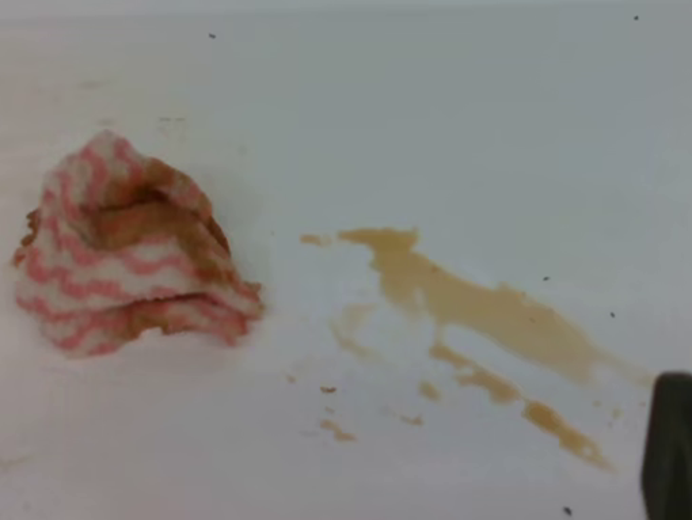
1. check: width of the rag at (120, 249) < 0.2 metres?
yes
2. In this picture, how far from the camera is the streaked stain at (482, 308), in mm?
412 millimetres
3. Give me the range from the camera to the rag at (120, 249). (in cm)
36.3 centimetres
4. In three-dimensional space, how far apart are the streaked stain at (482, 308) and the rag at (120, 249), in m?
0.176 metres
